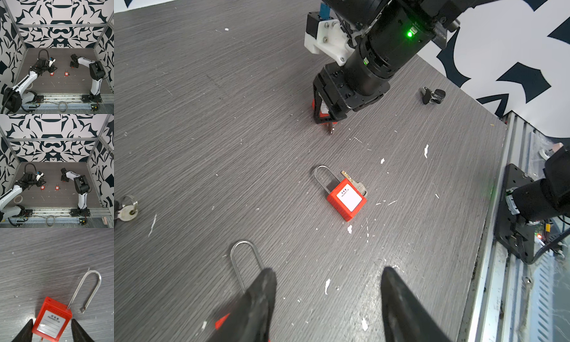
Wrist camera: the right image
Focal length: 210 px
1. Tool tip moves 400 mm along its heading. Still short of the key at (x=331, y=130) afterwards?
no
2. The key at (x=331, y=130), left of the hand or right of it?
Confirmed: right.
